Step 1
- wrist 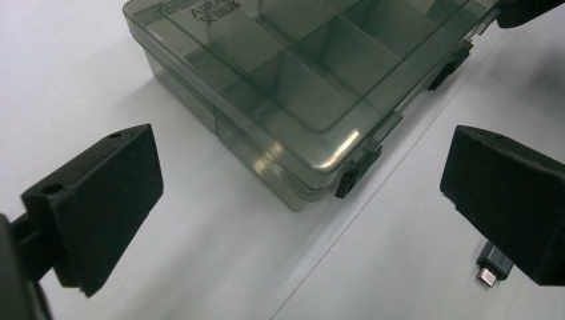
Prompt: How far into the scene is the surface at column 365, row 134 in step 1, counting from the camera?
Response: 13.7 centimetres.

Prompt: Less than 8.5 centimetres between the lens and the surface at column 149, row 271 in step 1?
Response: No.

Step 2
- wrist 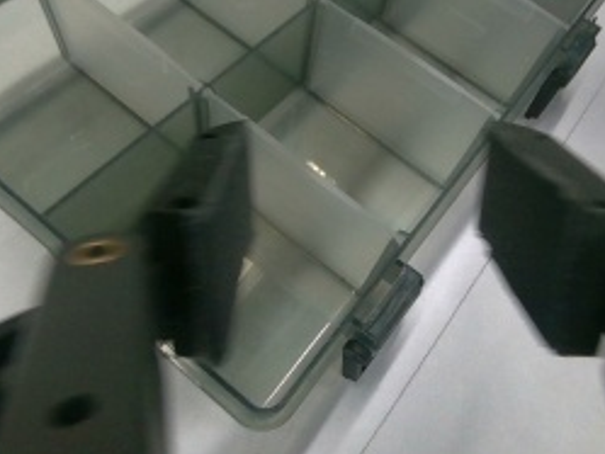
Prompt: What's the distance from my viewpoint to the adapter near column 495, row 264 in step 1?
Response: 15.7 centimetres.

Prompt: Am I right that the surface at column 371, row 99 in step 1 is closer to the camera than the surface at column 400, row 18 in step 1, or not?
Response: Yes.

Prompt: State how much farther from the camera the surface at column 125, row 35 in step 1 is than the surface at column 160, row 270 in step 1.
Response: 5.8 centimetres.

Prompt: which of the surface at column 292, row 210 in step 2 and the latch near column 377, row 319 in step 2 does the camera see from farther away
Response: The surface at column 292, row 210 in step 2.

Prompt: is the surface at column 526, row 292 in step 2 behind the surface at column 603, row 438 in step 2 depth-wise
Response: No.

